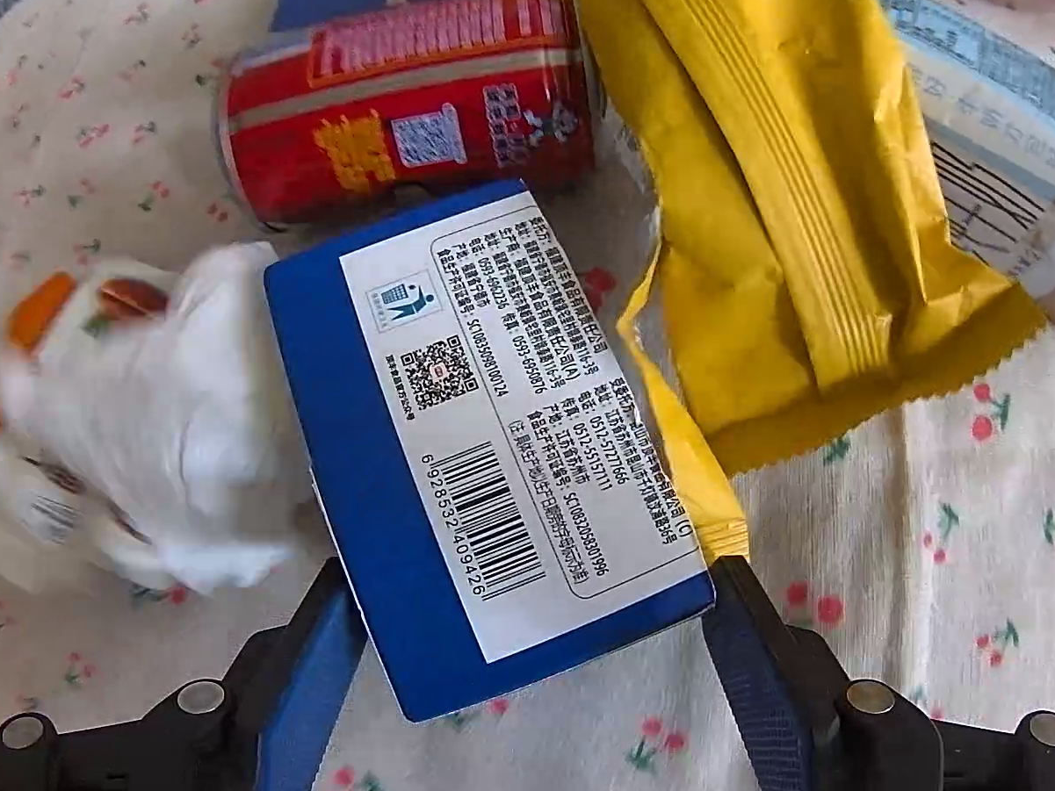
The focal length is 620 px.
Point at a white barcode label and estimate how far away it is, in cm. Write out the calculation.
Location: (475, 416)
Endpoints: (407, 464), (621, 375)
Span in the image = √((621 − 407)² + (464 − 375)²) = 232 px
Physical span ≈ 3.9 cm
Distance from the camera = focal length × physical span / span in the image = 620 × 3.9 / 232 = 10.4 cm
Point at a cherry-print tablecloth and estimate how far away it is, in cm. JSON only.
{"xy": [1019, 592], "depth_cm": 10.7}
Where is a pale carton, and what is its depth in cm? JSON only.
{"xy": [1010, 126], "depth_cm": 8.8}
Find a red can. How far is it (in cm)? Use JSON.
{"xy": [405, 109], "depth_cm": 11.5}
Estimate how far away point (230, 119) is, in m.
0.114
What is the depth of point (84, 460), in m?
0.104
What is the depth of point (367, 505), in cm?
9.8
